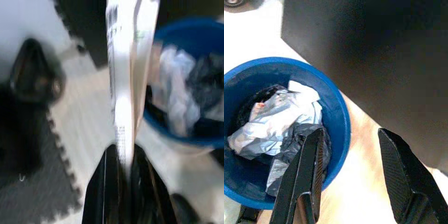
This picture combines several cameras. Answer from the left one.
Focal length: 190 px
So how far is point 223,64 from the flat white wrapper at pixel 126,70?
47.1 cm

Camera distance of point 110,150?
8.9 cm

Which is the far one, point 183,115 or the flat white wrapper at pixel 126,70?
Point 183,115

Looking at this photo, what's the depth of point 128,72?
7.7 cm

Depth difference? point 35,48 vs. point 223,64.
15.6 cm

